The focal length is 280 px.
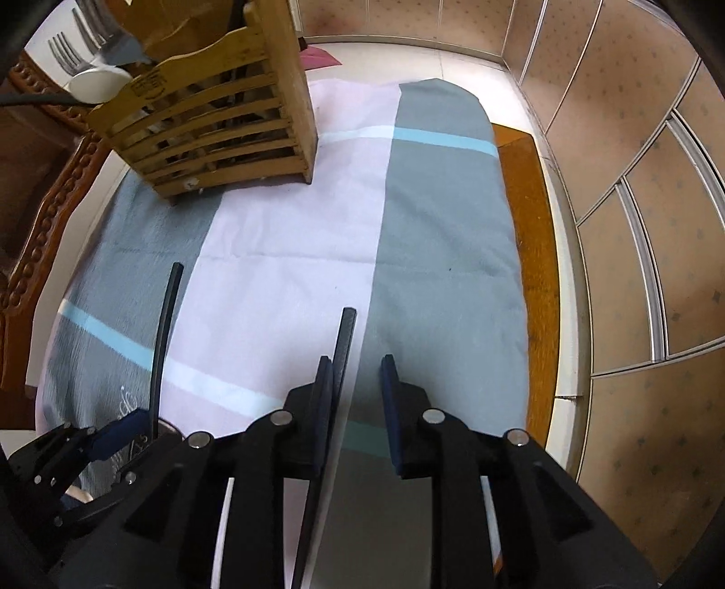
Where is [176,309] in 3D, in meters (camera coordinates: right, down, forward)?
(-0.127, 0.009, 0.163)

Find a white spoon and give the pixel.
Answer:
(97, 84)

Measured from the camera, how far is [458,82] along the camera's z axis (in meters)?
0.893

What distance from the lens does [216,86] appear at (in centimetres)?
10.0

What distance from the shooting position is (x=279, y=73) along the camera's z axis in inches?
4.05

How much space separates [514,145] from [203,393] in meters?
0.311

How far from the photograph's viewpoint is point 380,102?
20.8 cm

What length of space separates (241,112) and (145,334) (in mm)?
163

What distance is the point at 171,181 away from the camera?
0.554 ft

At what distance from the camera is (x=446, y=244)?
0.515 feet

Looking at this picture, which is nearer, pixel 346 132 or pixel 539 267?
pixel 539 267

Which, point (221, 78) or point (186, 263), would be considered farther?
point (186, 263)

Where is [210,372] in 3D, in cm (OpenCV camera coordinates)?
(-9.0, 4.6, 14.6)

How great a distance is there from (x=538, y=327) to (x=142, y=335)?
0.880 ft

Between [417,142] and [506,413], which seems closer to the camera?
[506,413]

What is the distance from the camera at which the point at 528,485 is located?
0.148 ft

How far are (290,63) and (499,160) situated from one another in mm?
160

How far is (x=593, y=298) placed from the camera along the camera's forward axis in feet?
1.624
